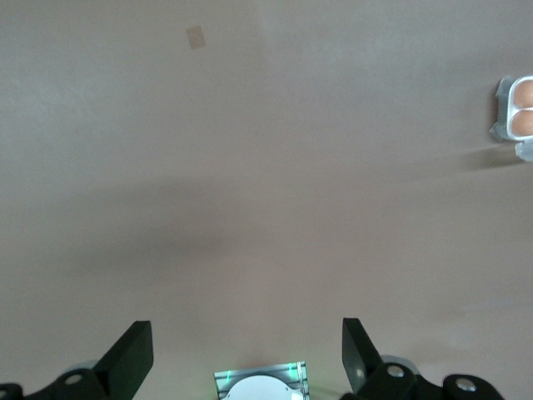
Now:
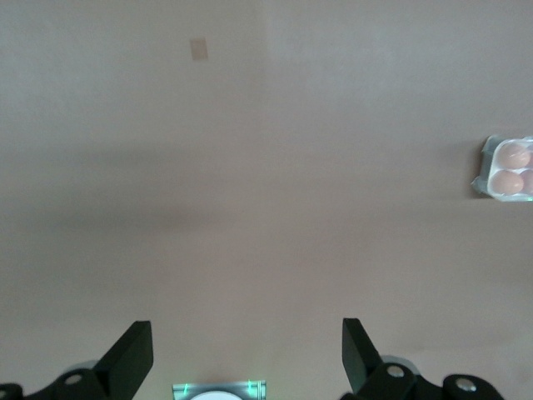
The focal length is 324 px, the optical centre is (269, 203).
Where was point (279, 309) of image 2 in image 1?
[308, 286]
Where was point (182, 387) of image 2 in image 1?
[225, 375]
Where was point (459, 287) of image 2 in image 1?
[493, 243]
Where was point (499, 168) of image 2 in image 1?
[516, 109]
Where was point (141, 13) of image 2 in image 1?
[138, 12]
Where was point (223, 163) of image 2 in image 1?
[234, 145]
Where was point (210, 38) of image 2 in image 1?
[205, 25]
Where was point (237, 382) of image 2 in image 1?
[277, 365]
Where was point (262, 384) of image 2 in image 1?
[302, 365]
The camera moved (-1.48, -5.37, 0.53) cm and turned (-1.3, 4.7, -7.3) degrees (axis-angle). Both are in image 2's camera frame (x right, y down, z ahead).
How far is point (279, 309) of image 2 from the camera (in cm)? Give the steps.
Same point in image 1: (308, 286)
Lens distortion: small
With the camera's turn undone = (308, 286) rotated by (1.3, -4.7, 7.3) degrees = (271, 280)
Disparity in y = 280 - 309 = -29 px
Pixels from centre = 280 - 203 = 77 px
Depth = (focal length * move down - pixels from centre * move ahead) / disparity = (324 * (-5.37) - 77 * 0.53) / (-29) = (-1739.88 - 40.81) / (-29) = -1780.69 / (-29) = 61.4 cm
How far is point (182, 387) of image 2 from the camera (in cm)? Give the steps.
Same point in image 1: (225, 375)
Lens distortion: small
With the camera's turn undone = (225, 375) rotated by (1.3, -4.7, 7.3) degrees = (177, 360)
Disparity in y = 360 - 387 = -27 px
Pixels from centre = 360 - 203 = 157 px
Depth = (focal length * move down - pixels from centre * move ahead) / disparity = (324 * (-5.37) - 157 * 0.53) / (-27) = (-1739.88 - 83.21) / (-27) = -1823.09 / (-27) = 67.5 cm
